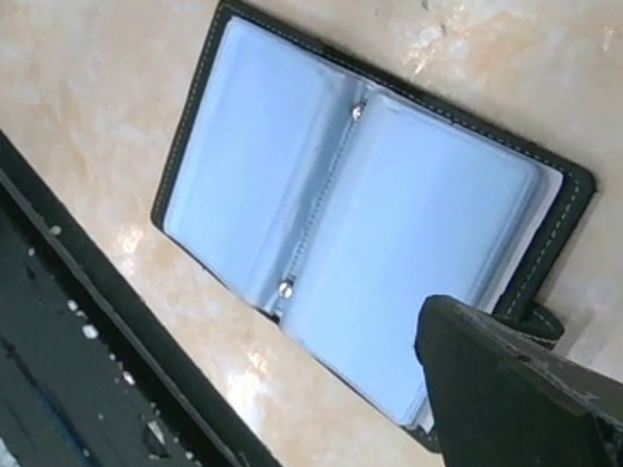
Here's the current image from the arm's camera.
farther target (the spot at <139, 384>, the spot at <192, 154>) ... The spot at <139, 384>.
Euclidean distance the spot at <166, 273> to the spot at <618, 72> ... 7.9 inches.
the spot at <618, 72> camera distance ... 8.3 inches.
